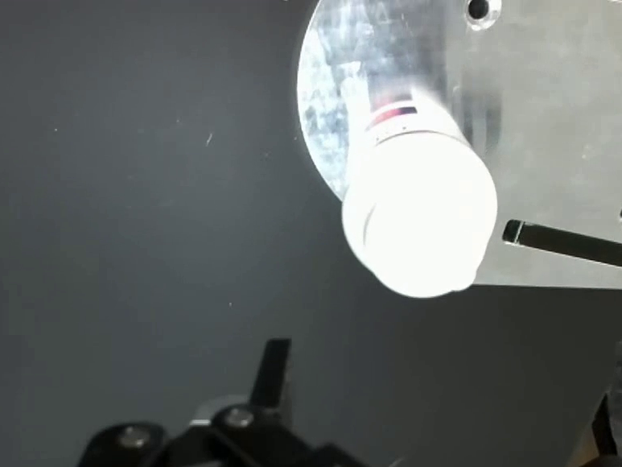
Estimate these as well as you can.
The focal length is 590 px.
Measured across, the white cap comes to 5.1 cm.
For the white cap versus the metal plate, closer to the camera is the white cap.
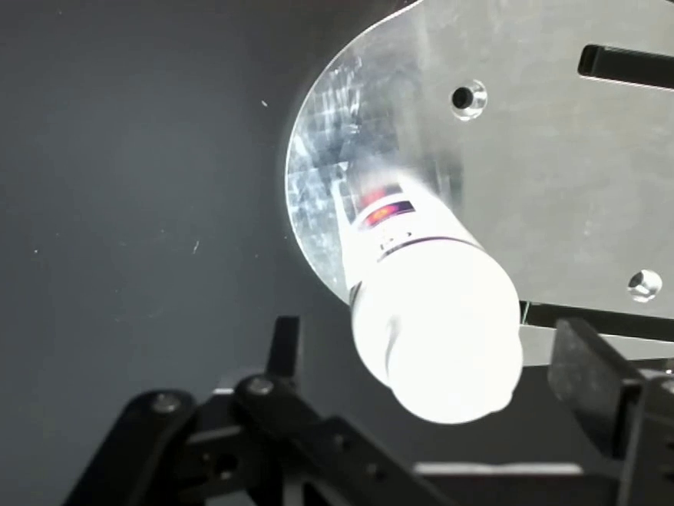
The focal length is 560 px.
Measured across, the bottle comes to 5.3 cm.
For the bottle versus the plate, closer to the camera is the bottle.
